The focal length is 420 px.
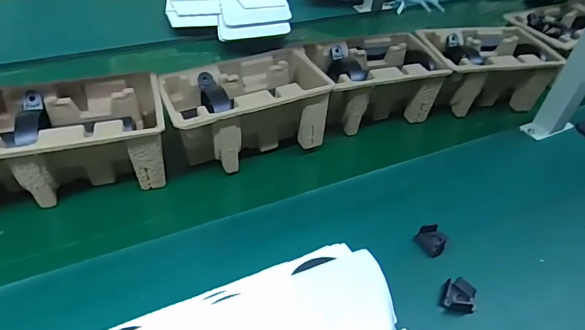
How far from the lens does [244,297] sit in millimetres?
424

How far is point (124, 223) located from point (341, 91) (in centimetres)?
36.0

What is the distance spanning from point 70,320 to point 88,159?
204 mm

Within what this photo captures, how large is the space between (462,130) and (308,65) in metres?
0.327

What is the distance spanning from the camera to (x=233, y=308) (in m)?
0.416

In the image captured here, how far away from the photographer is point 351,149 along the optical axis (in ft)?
2.391

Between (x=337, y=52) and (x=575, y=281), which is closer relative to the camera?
(x=575, y=281)

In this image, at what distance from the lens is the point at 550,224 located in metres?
0.633

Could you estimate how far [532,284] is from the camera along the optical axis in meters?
0.562

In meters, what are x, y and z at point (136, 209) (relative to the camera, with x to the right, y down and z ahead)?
(-0.213, 0.060, 0.570)

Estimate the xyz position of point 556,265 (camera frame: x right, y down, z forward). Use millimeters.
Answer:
(361, 137, 570)

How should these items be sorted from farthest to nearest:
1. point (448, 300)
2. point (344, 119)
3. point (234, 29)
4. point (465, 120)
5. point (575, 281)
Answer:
point (234, 29)
point (465, 120)
point (344, 119)
point (575, 281)
point (448, 300)

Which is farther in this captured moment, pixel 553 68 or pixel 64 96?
pixel 553 68

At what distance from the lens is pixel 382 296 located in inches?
17.12

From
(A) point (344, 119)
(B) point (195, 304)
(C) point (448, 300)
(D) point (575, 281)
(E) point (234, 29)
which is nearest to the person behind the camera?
(B) point (195, 304)

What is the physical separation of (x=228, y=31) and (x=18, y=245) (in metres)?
0.571

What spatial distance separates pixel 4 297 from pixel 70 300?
0.061 m

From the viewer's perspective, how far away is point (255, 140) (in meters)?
0.622

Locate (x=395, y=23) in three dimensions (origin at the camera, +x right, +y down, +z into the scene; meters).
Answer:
(0.278, -0.382, 1.127)

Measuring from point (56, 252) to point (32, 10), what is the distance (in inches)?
29.31

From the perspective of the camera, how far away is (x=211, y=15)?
36.53 inches

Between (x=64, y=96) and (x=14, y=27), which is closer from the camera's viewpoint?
(x=64, y=96)

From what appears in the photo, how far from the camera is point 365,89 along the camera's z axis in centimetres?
63.8
